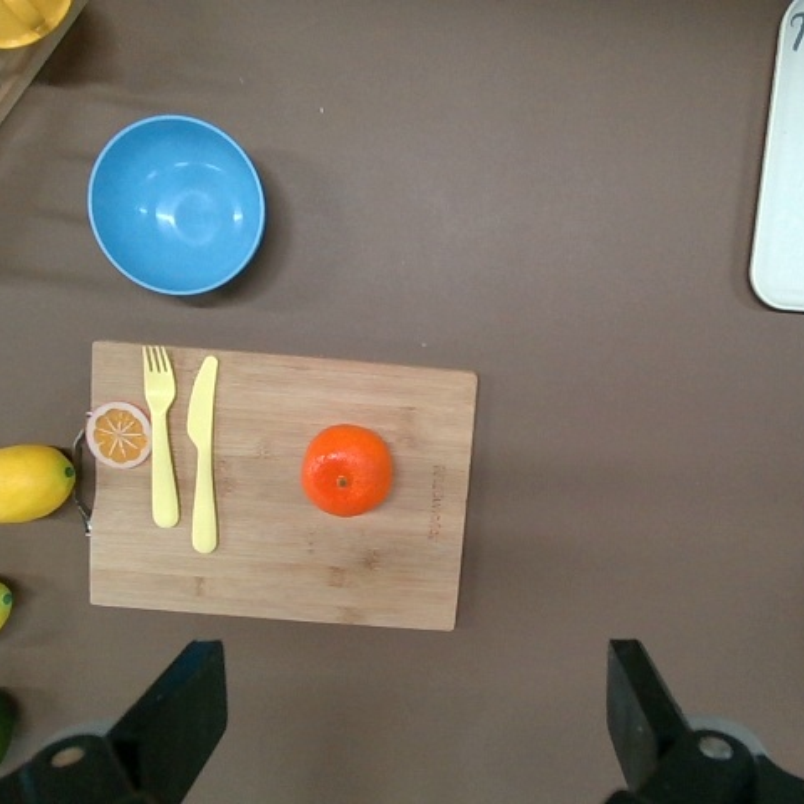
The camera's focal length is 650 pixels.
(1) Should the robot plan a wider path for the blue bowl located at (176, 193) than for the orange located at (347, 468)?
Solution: Yes.
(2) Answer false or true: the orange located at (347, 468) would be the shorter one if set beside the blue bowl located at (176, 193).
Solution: True.
